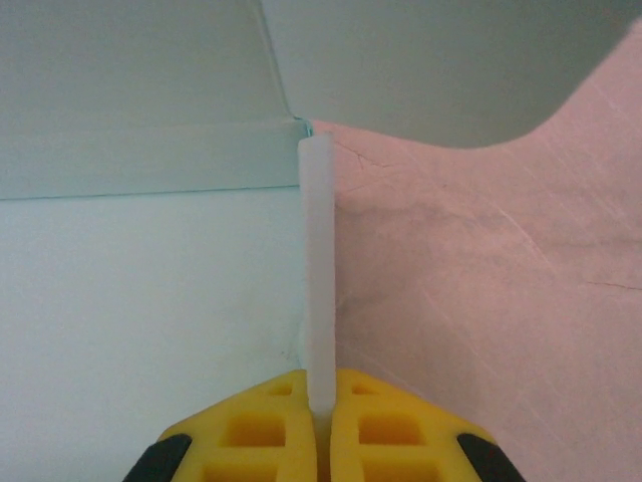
Query: Could you figure out which of the spot at pixel (154, 84) and the spot at pixel (536, 228) is farther away? Reply in plain English.
Result: It would be the spot at pixel (536, 228).
Query: From where this photo was taken, how far away is the spot at pixel (298, 131)? Reply in plain English.
Result: Approximately 3.2 inches.
Query: I need the actual distance from the spot at pixel (156, 446) to the spot at pixel (298, 131), not the on-screen one. Reply in plain English.
Result: roughly 2.4 inches
Query: how far away is the spot at pixel (137, 262) from the camera in this shot
Reply in plain English.
Result: That's 4.8 inches.
